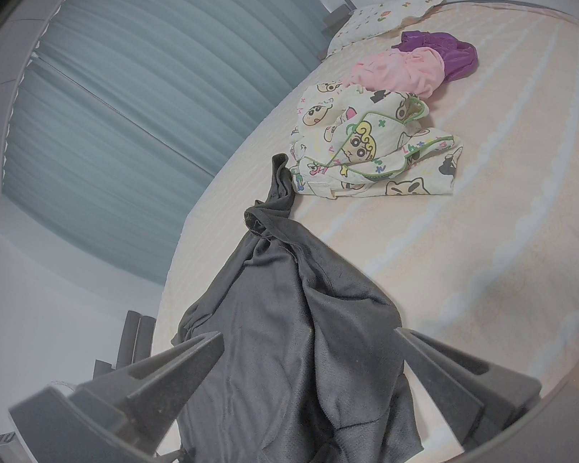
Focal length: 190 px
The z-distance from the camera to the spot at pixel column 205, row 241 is 620 millimetres.
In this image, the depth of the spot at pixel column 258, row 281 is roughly 275 millimetres.
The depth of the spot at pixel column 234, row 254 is 356 millimetres.
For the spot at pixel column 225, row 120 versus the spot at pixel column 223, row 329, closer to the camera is the spot at pixel column 223, row 329.
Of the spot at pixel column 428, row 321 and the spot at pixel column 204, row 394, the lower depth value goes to the spot at pixel column 428, row 321.
